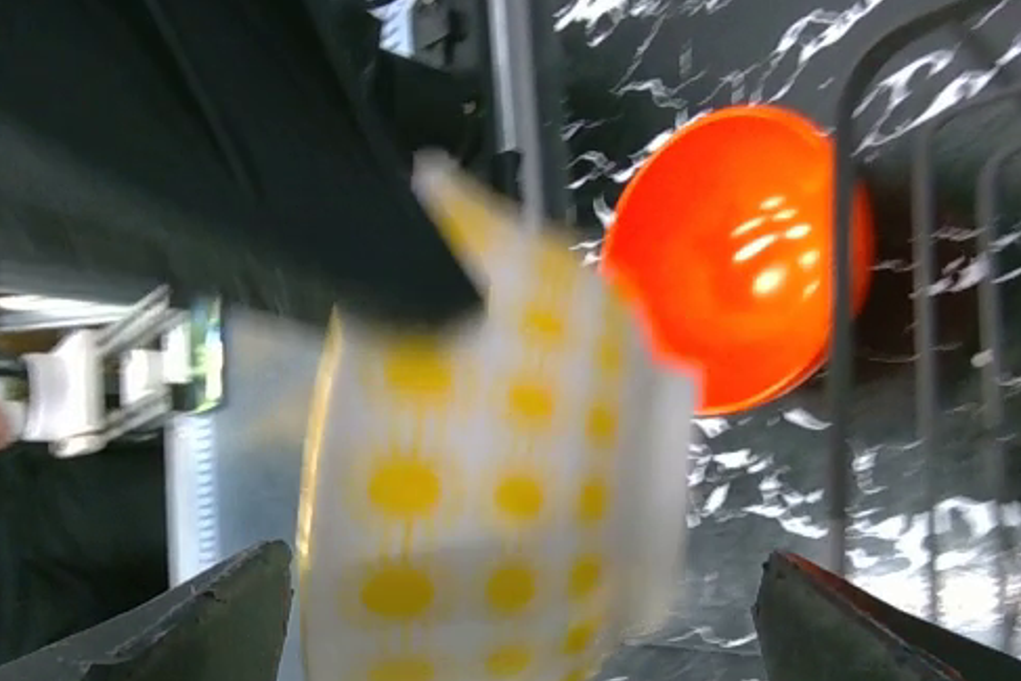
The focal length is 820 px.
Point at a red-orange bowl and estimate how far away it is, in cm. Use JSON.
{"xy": [739, 254], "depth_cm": 33.3}
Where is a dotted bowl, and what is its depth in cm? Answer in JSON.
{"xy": [479, 495], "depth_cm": 11.6}
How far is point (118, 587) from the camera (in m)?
1.023
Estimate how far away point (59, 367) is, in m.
1.011
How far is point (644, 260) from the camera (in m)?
0.345
